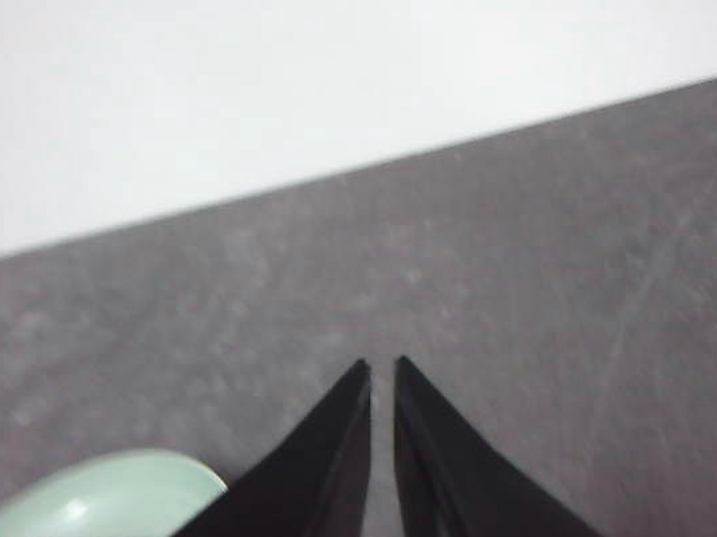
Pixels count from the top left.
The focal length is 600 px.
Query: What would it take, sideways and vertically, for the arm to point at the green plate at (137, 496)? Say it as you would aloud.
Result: left by fourteen centimetres, down by twenty centimetres
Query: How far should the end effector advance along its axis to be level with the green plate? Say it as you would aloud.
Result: seventeen centimetres
